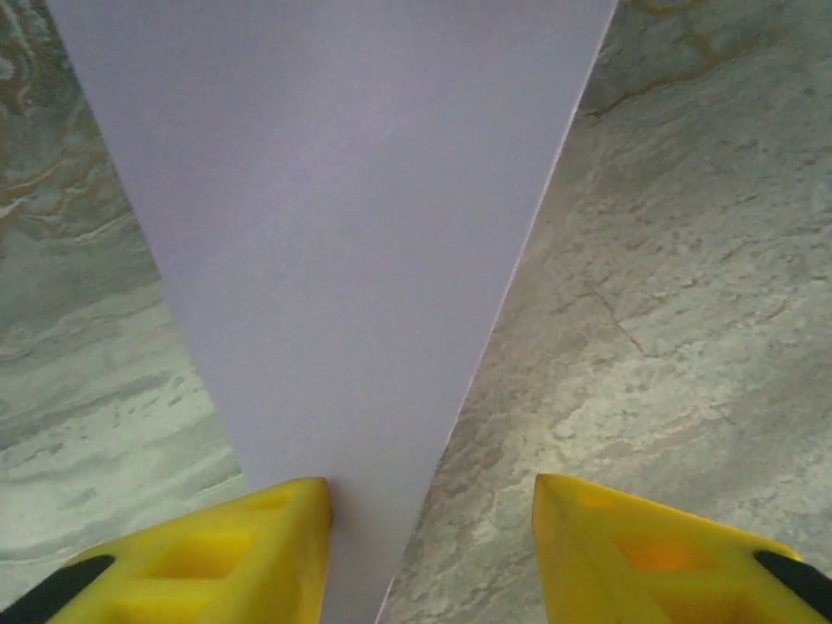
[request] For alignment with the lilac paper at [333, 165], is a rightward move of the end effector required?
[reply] Nope
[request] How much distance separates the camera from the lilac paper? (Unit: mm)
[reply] 114 millimeters
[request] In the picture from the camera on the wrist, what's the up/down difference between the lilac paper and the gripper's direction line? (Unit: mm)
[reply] Up: 52 millimeters
